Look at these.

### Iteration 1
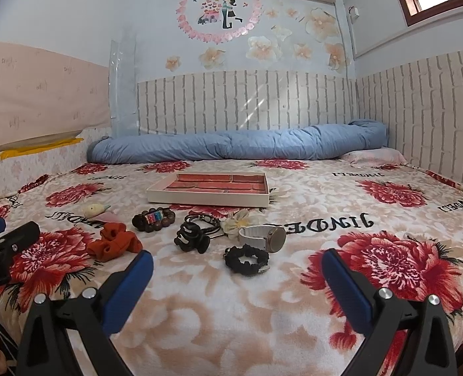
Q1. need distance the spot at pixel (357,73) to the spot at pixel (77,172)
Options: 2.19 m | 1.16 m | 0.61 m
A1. 2.19 m

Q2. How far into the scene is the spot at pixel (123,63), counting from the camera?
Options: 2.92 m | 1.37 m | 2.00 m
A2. 1.37 m


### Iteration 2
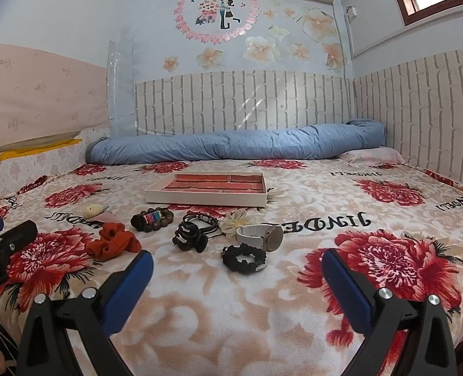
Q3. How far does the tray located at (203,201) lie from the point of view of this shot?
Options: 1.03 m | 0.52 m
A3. 0.52 m

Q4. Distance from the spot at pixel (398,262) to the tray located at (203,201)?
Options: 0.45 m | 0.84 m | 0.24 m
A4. 0.45 m

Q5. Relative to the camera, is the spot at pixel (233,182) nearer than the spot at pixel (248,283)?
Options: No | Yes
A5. No


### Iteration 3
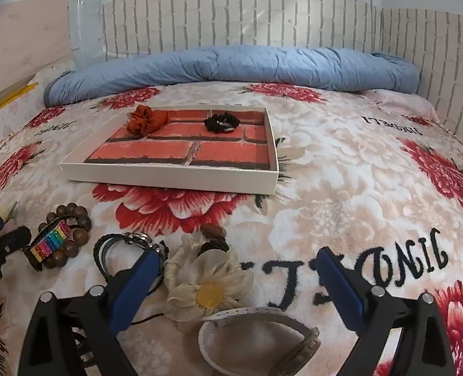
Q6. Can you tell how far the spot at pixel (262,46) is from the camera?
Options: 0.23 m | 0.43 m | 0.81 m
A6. 0.81 m

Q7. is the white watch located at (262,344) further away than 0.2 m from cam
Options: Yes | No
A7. No


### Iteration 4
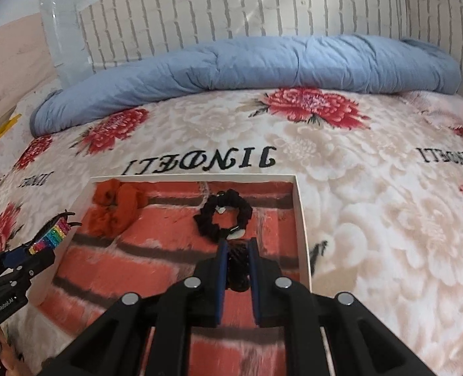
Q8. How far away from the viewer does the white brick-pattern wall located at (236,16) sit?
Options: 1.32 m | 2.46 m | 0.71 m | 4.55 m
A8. 0.71 m


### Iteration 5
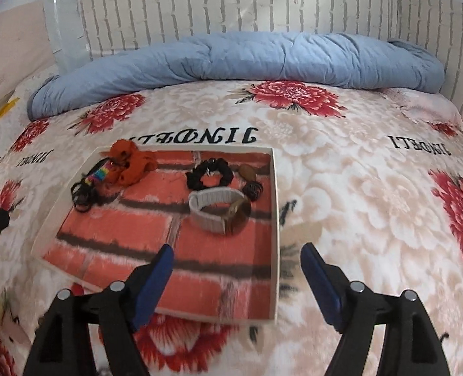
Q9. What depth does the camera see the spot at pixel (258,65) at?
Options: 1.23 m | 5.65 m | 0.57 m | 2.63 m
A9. 0.57 m

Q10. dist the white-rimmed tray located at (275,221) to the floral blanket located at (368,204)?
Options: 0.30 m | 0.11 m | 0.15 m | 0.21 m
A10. 0.15 m


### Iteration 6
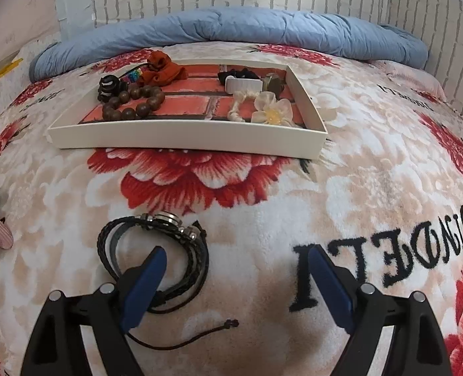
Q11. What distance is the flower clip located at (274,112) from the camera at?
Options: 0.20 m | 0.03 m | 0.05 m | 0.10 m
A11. 0.20 m

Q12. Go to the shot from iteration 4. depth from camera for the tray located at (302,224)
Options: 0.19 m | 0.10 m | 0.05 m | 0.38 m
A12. 0.19 m

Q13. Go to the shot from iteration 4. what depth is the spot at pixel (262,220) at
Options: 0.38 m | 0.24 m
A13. 0.24 m

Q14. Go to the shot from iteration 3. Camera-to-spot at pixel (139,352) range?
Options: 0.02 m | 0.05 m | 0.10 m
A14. 0.10 m

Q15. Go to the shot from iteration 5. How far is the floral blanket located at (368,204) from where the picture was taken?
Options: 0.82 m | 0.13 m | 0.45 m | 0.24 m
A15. 0.24 m

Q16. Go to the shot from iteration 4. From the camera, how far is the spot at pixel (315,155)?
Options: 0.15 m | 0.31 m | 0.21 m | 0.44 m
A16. 0.31 m

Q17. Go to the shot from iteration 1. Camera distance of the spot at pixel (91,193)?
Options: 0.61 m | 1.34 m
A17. 0.61 m

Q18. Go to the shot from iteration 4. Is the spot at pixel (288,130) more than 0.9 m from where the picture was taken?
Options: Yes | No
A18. No

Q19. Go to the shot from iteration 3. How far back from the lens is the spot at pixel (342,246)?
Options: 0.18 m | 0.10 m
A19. 0.18 m

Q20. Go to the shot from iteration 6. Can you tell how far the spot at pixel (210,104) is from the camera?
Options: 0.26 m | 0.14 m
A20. 0.26 m

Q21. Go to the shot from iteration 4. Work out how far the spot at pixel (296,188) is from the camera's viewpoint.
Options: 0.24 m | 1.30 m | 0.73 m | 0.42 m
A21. 0.24 m

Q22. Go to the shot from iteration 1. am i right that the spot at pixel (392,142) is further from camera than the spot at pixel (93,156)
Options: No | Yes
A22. No

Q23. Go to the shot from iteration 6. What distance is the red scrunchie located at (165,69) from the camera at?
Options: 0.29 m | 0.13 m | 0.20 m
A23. 0.29 m

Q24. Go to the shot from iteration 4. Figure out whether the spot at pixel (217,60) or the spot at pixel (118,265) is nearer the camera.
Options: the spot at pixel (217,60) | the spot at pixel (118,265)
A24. the spot at pixel (118,265)

